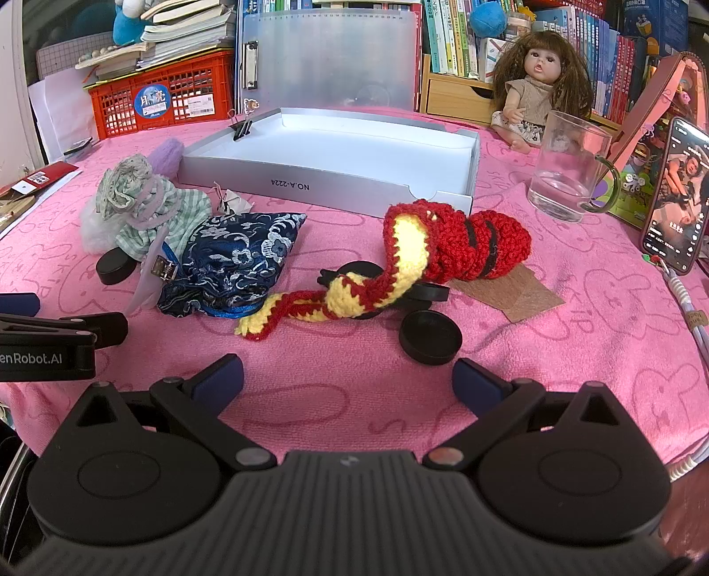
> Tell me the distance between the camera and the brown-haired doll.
40.5 cm
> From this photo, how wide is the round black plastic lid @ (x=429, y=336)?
3.3 cm
